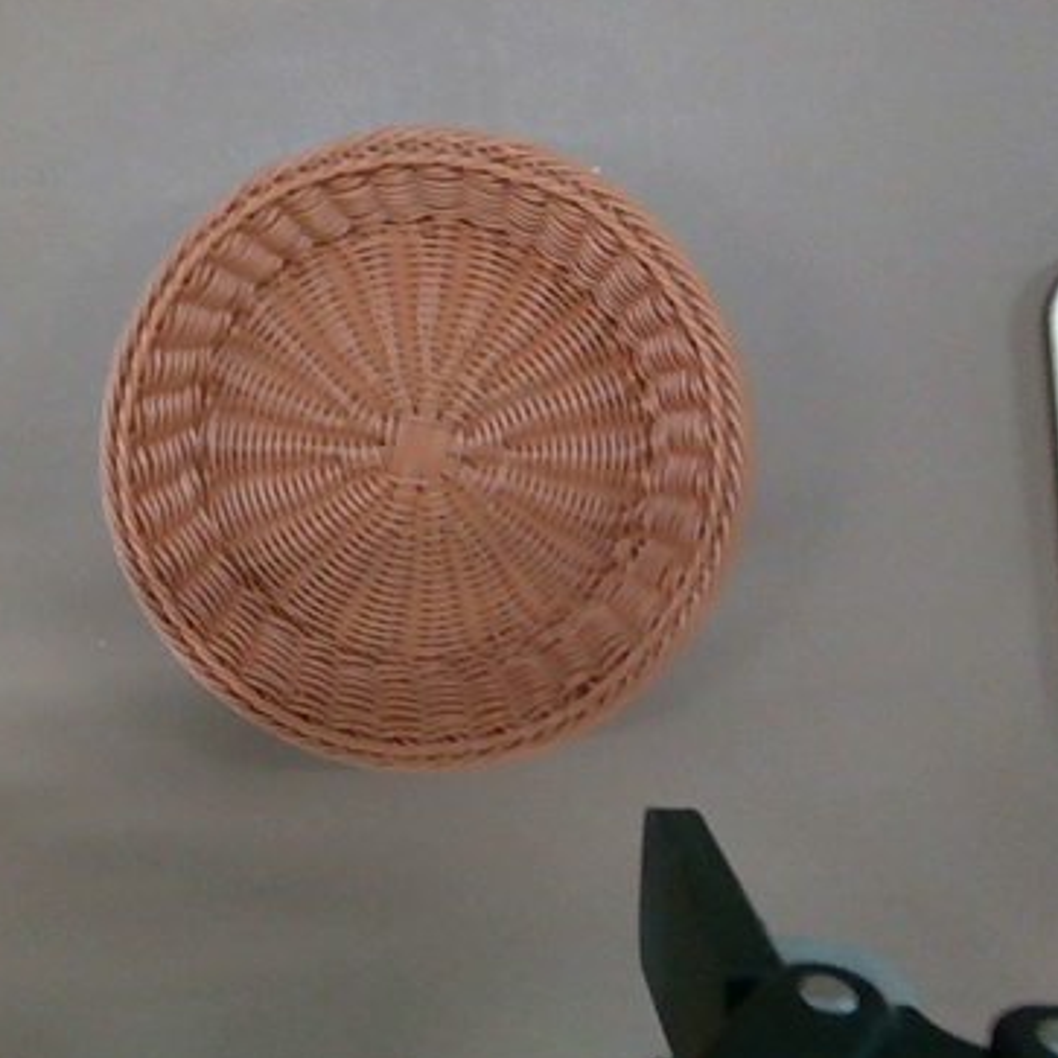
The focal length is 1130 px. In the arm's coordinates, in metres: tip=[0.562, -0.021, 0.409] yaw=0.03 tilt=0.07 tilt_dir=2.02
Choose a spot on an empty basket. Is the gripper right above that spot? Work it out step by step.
Empty basket: pixel (424, 450)
Where the gripper would land: (397, 487)
Gap right in the image ≈ 0.014 m
Gap up in the image ≈ 0.019 m
Image right, in the arm's axes = (cos(yaw), sin(yaw)) = (cos(0.03), sin(0.03)) = (1.000, 0.030)
Image up, in the arm's axes = (-sin(yaw), cos(yaw)) = (-0.030, 1.000)
Move = gap right × image right + gap up × image up = 0.014 × (1.000, 0.030) + 0.019 × (-0.030, 1.000) = (0.013, 0.019) m
Target = tip + move = (0.562, -0.021) + (0.013, 0.019) = (0.575, -0.002) m
Length of the move = √(0.013² + 0.019²) = 0.023 m
Lined up (within 0.02 m)? 0.023 ≥ 0.02, so no
